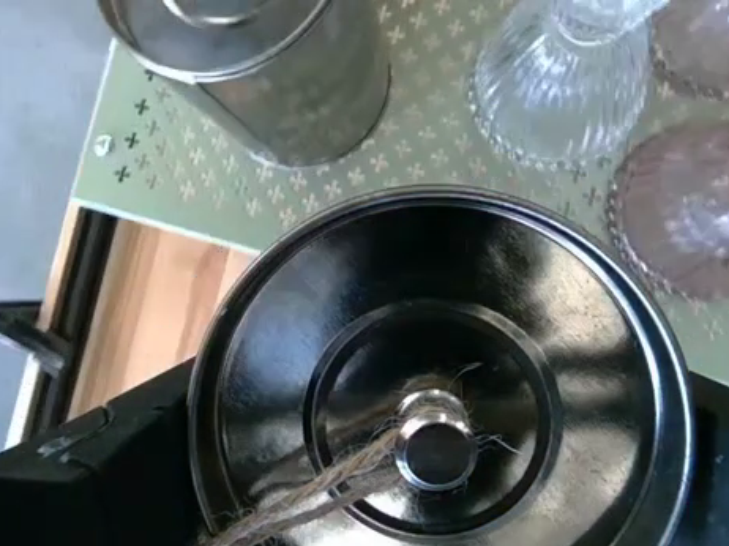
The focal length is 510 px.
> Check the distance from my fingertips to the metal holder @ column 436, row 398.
30 mm.
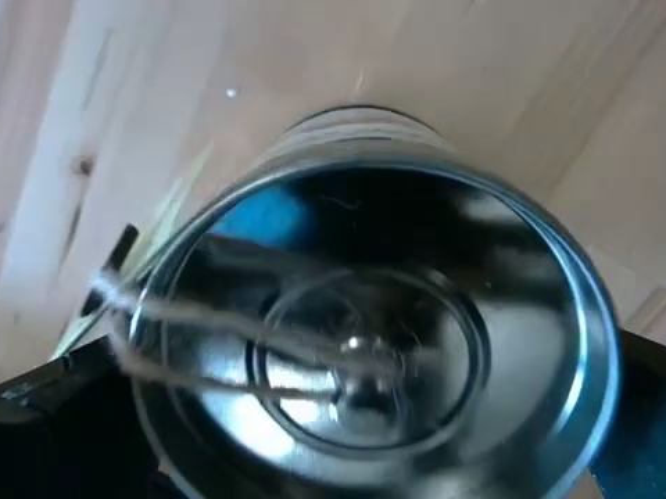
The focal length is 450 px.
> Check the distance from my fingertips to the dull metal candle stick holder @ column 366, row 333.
34 mm.
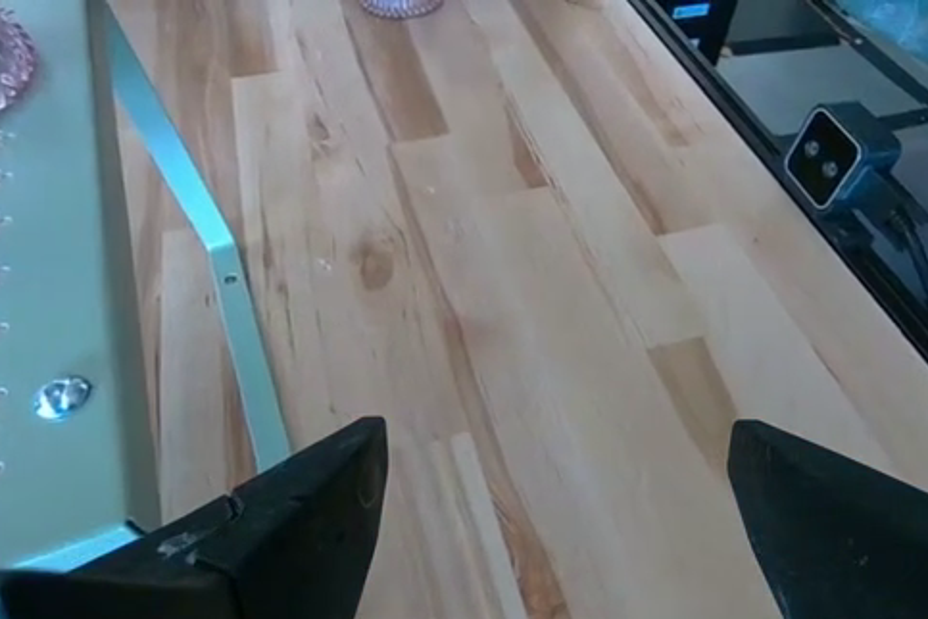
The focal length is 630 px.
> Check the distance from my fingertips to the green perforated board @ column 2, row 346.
109 mm.
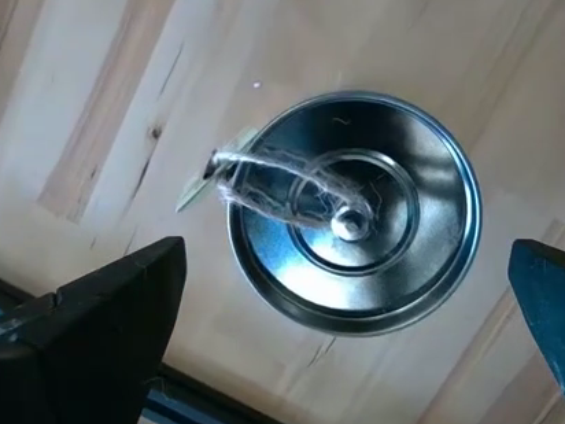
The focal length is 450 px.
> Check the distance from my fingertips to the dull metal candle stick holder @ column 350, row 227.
23 mm.
